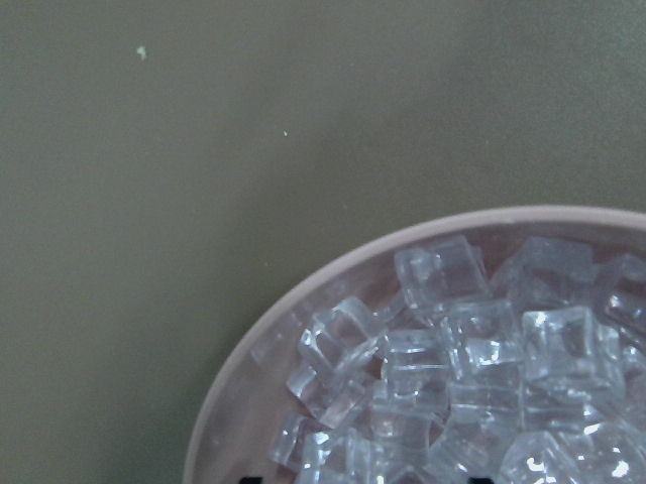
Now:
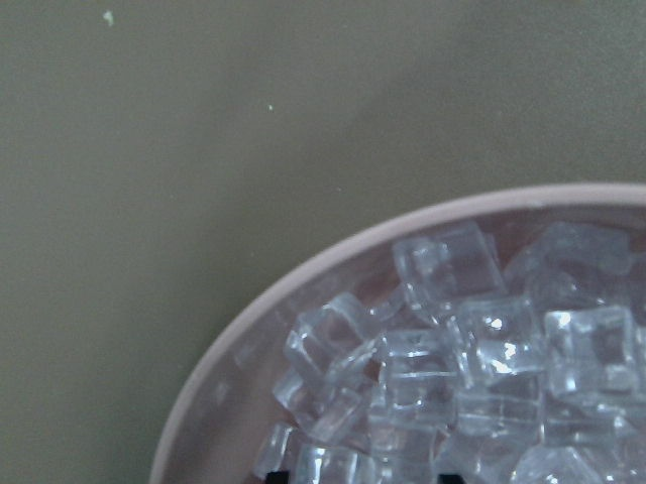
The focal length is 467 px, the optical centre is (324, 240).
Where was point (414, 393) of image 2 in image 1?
[412, 384]
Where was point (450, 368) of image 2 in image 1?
[443, 362]
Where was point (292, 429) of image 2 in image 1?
[303, 418]
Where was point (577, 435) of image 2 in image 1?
[553, 421]
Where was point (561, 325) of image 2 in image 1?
[537, 324]
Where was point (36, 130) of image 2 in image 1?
[71, 149]
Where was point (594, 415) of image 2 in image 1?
[566, 401]
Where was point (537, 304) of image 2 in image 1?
[516, 305]
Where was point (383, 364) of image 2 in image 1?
[384, 360]
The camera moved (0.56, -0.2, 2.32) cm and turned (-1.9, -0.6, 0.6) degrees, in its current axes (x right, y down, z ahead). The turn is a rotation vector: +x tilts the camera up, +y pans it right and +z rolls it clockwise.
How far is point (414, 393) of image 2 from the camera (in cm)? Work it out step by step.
Same point in image 1: (412, 384)
Lens distortion: small
Corrected for the turn = (412, 384) rotated by (1.9, 0.6, -0.6) degrees = (418, 367)
Disparity in y = 367 - 393 = -26 px
Pixels from centre = 367 - 240 = 127 px
Depth = (focal length * move down - pixels from centre * move ahead) / disparity = (467 * (-0.2) - 127 * 2.32) / (-26) = (-93.4 - 294.64) / (-26) = -388.04 / (-26) = 14.9 cm
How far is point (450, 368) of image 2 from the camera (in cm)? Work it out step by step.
Same point in image 1: (443, 362)
Lens distortion: small
Corrected for the turn = (443, 362) rotated by (1.9, 0.6, -0.6) degrees = (448, 345)
Disparity in y = 345 - 368 = -23 px
Pixels from centre = 345 - 240 = 105 px
Depth = (focal length * move down - pixels from centre * move ahead) / disparity = (467 * (-0.2) - 105 * 2.32) / (-23) = (-93.4 - 243.6) / (-23) = -337 / (-23) = 14.7 cm
